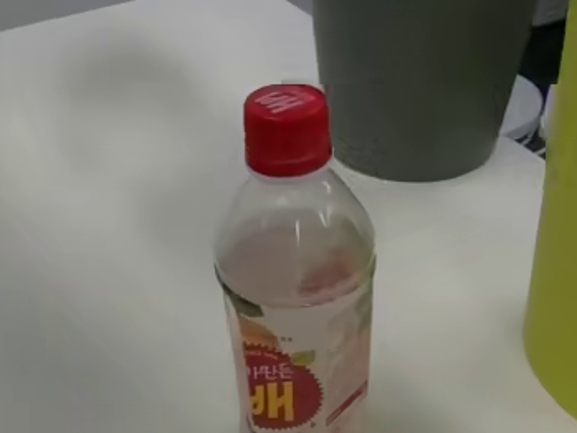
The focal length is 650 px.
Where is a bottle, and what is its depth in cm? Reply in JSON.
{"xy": [295, 295], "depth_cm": 25.0}
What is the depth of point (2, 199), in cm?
59.1
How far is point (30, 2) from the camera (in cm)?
167.9
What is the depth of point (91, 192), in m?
0.593
